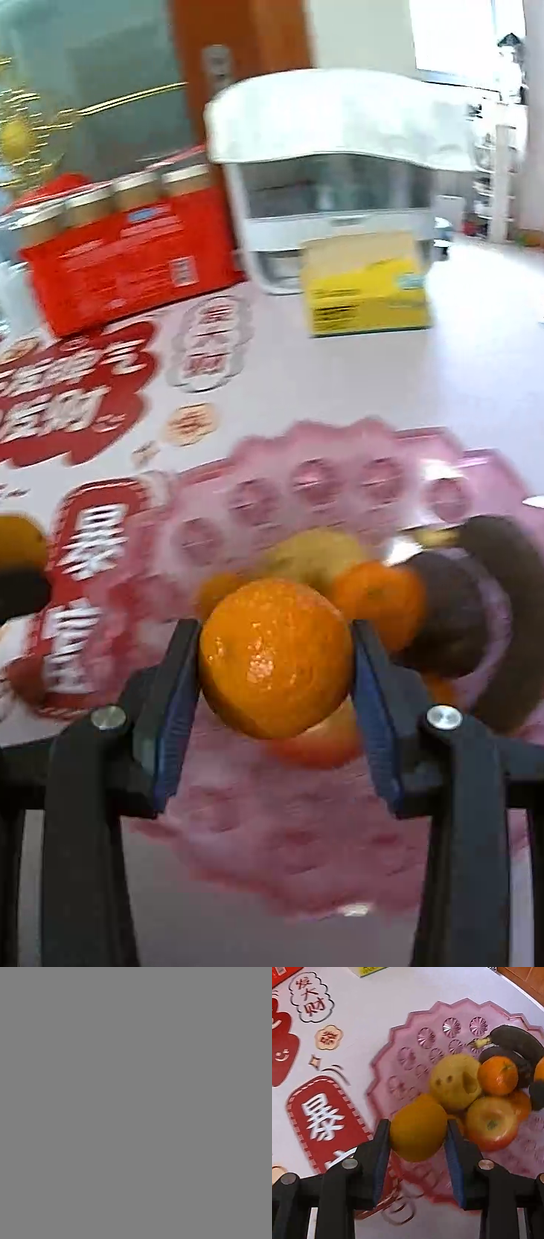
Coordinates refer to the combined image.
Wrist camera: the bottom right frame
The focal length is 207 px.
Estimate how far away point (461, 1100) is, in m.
0.229
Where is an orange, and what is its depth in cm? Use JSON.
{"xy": [418, 1131], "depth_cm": 10.3}
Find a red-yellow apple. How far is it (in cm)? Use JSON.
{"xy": [491, 1123], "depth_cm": 20.7}
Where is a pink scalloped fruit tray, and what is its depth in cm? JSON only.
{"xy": [449, 1027], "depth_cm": 28.7}
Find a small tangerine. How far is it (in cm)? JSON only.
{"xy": [498, 1074], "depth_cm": 20.4}
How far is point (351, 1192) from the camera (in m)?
0.067
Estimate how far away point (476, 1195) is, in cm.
6.4
